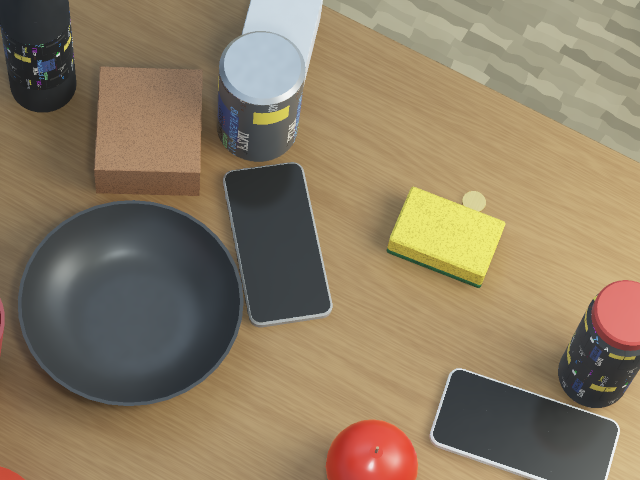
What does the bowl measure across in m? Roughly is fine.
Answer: Around 0.2 m, I'd say.
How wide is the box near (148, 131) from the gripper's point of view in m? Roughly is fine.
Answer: My estimate is 0.1 m.
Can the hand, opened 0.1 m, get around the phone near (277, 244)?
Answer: Yes.
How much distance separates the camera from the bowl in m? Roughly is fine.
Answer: 1.5 m from the camera.
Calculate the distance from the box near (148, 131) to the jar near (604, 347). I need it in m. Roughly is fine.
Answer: My estimate is 0.4 m.
